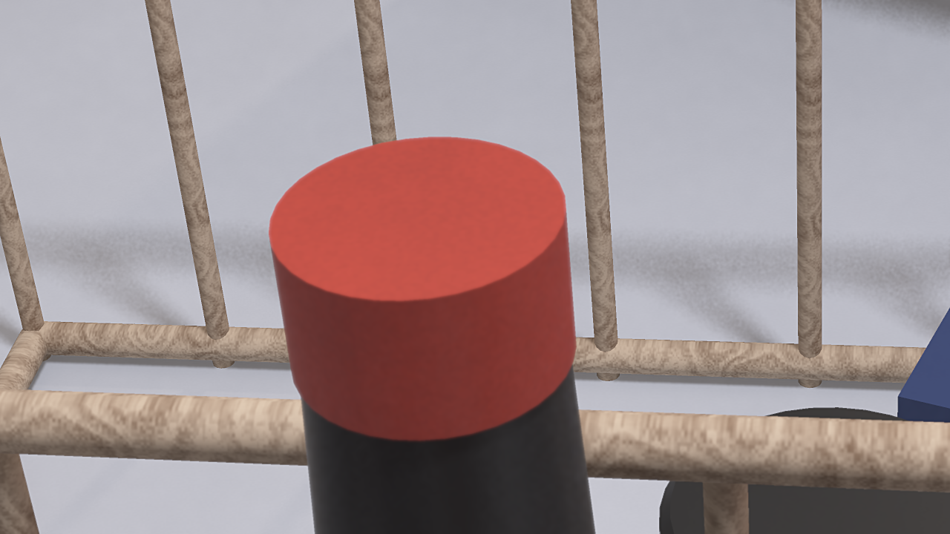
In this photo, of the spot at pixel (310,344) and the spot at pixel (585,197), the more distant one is the spot at pixel (585,197).
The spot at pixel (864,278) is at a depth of 61.2 centimeters.
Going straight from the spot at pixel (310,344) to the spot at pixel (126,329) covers 38.6 centimeters.
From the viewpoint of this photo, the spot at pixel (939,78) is 69.6 centimeters away.
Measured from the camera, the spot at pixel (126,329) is 60.4 centimeters away.
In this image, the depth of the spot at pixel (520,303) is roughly 22.2 centimeters.
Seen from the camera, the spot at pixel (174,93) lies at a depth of 55.6 centimeters.
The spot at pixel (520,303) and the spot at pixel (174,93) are 34.7 centimeters apart.
